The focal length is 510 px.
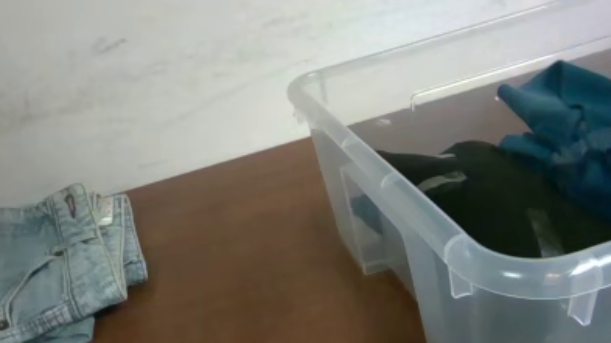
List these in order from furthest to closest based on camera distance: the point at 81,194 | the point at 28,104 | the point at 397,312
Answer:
the point at 28,104, the point at 81,194, the point at 397,312

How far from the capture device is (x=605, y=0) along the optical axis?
17.29 inches

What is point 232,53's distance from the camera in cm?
58.7

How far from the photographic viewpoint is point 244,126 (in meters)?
0.623

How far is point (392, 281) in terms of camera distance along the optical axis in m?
0.379

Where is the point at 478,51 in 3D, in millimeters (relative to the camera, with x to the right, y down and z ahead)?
(132, -92, 423)

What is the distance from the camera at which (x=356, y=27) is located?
615mm

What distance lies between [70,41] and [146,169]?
0.171 m

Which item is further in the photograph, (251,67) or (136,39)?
(251,67)

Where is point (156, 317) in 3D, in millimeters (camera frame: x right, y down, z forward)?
(-119, 116, 383)

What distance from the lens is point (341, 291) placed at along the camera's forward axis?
0.378 m

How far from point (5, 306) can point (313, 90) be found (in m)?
0.291

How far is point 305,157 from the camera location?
60.0cm

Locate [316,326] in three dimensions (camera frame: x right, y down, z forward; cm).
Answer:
(0.7, 10.8, 34.8)

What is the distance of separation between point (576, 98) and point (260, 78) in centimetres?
32.8

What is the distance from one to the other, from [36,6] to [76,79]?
8.4 cm

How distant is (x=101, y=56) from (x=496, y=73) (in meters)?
0.398

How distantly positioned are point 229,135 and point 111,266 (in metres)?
0.256

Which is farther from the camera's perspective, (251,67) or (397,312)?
(251,67)

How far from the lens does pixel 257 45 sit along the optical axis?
0.592 meters

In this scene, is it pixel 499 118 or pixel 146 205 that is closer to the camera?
pixel 499 118

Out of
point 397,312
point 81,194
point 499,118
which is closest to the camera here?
point 397,312

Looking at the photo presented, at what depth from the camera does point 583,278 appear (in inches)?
6.55
